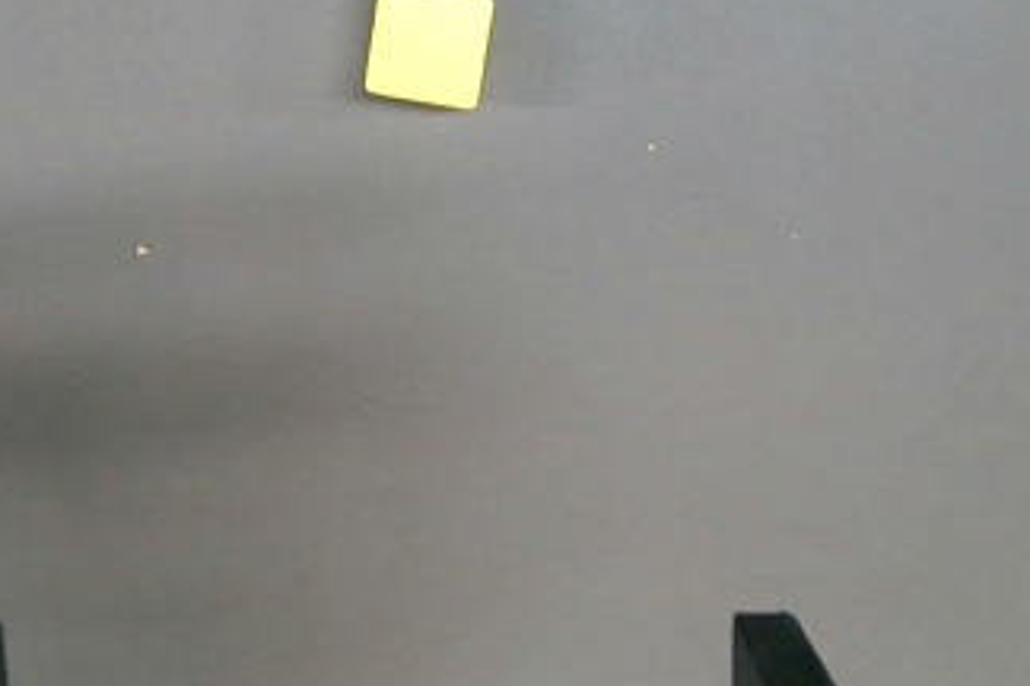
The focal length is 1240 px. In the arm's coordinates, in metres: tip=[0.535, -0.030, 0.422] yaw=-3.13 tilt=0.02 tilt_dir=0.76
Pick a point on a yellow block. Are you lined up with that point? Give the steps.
Yellow block: at (427, 58)
Going straight down, the gripper lands at: (437, 199)
Error right in the picture ≈ -0.002 m
Error up in the picture ≈ 0.068 m
Picture right, in the arm's axes = (cos(yaw), sin(yaw)) = (cos(-3.13), sin(-3.13)) = (-1.000, -0.012)
Picture up, in the arm's axes = (-sin(yaw), cos(yaw)) = (0.012, -1.000)
Move = error right × picture right + error up × picture up = -0.002 × (-1.000, -0.012) + 0.068 × (0.012, -1.000) = (0.003, -0.068) m
Target = tip + move = (0.535, -0.030) + (0.003, -0.068) = (0.538, -0.098) m
Distance to move = √(0.003² + (-0.068)²) = 0.068 m
Lined up (within 0.02 m)? 0.068 ≥ 0.02, so no
